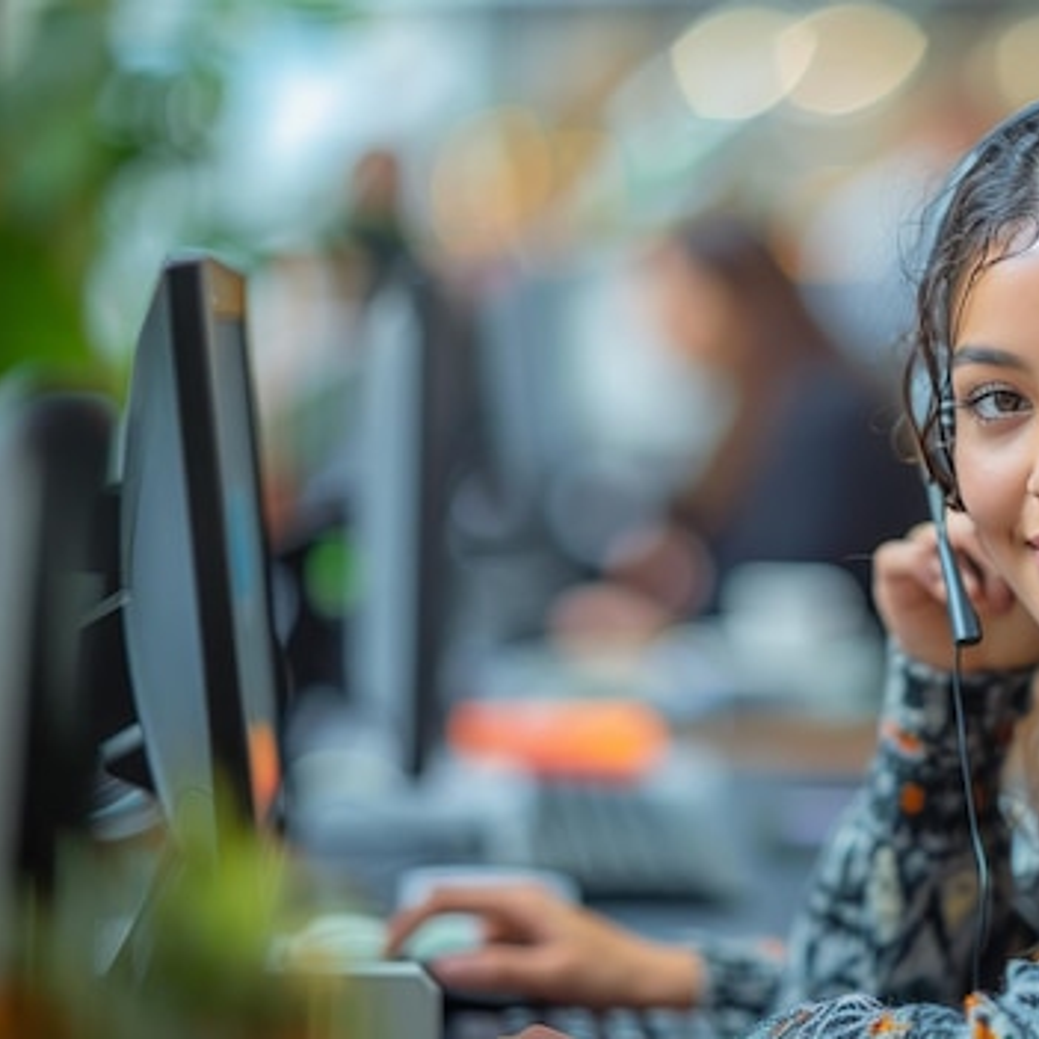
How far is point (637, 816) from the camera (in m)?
2.44
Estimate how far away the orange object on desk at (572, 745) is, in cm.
287.9
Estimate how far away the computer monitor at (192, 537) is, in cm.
165.8
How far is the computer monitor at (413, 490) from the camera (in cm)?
244.6
